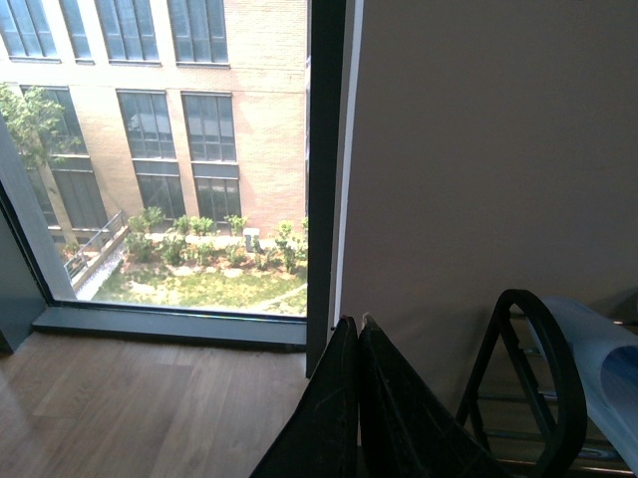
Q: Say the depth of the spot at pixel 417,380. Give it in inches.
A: 2.9 in
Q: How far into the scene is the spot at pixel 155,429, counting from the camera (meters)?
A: 0.882 m
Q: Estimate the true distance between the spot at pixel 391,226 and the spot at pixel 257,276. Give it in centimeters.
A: 61.3 cm
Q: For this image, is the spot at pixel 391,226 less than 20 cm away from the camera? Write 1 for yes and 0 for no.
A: 0
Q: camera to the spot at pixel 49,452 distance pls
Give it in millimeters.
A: 845 mm
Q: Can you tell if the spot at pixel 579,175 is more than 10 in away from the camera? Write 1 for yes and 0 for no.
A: 1
